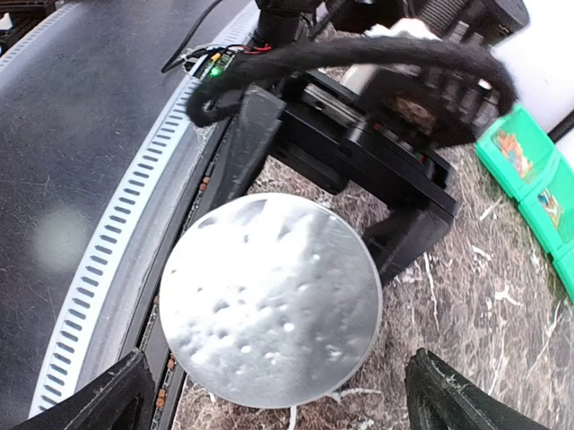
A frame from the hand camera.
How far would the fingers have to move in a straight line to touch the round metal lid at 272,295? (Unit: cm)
2.7 cm

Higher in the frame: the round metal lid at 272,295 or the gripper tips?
the round metal lid at 272,295

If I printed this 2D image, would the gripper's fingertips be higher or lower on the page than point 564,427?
higher

